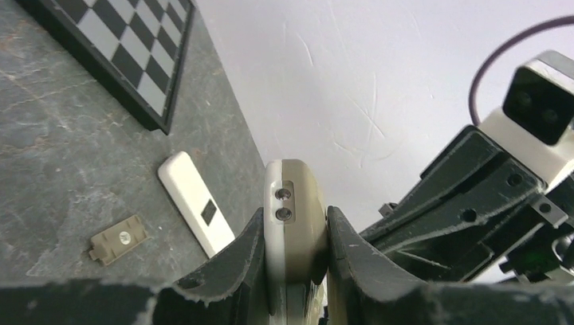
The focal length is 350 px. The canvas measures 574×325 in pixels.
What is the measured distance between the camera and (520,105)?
204 mm

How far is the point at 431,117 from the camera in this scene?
2.249ft

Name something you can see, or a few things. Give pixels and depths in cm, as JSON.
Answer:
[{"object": "long white plastic remote", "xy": [195, 204], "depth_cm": 38.1}]

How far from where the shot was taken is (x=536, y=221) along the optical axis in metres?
0.197

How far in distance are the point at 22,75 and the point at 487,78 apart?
2.315ft

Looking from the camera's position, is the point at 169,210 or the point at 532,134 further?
the point at 169,210

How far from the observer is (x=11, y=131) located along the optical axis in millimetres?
232

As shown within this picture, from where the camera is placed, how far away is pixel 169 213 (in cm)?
36.0

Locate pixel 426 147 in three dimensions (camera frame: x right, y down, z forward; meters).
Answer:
(0.291, -0.030, 0.701)

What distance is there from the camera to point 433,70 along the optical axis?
664 millimetres

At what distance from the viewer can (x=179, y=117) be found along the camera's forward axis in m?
0.450

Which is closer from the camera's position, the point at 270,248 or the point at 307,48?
the point at 270,248

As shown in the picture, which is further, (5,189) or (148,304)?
(5,189)

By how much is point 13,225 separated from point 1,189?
0.075ft

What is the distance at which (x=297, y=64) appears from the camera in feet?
2.293

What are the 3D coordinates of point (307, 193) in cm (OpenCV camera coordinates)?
(0.7, 1.1, 11.4)

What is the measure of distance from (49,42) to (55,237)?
6.32 inches

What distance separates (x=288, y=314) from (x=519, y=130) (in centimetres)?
18.9
